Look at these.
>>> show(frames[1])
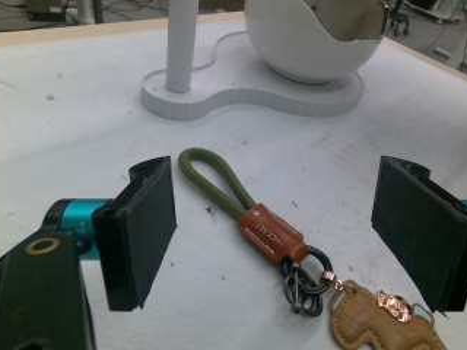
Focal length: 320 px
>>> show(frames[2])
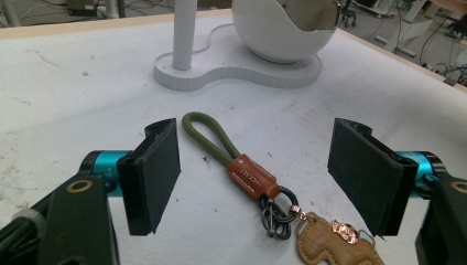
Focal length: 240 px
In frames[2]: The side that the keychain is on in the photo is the right.
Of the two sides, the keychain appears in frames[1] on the right.
